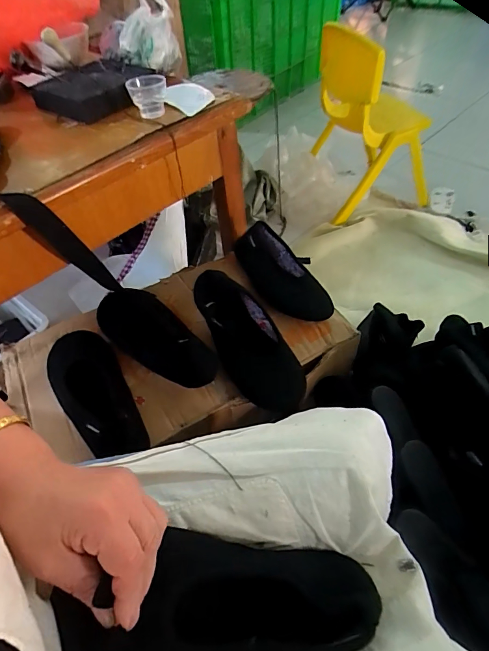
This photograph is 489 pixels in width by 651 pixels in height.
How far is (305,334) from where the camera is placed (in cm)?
62.7

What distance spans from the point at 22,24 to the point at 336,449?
32.13 inches

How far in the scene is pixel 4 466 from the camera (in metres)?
0.258

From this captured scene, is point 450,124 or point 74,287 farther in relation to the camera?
point 450,124

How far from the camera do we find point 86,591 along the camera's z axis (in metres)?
0.246

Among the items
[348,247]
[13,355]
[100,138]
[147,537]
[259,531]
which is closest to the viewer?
[147,537]

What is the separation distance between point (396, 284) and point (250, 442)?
0.886 meters

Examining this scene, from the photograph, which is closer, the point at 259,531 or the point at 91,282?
the point at 259,531

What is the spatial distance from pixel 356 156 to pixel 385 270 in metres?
0.722

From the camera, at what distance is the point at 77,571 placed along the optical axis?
0.799 ft

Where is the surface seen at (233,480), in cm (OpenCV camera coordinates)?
(-1.0, 14.1, 34.1)

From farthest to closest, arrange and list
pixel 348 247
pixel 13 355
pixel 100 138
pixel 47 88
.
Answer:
pixel 348 247 > pixel 13 355 > pixel 47 88 > pixel 100 138

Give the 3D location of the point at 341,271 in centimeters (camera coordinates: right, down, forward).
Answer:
(29.7, -16.7, 115.6)

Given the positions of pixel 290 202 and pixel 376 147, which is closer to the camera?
pixel 376 147

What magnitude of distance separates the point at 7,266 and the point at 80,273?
2.013 ft

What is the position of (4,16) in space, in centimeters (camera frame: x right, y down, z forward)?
(-39.5, -51.0, 62.0)

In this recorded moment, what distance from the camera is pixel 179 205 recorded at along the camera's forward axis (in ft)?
3.258

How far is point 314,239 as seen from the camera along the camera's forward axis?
122.3 cm

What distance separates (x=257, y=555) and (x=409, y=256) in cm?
105.0

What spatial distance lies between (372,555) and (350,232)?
102.0 centimetres

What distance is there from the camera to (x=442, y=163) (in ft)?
5.223

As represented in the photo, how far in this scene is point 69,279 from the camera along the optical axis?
1.061 m

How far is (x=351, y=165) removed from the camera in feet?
5.362
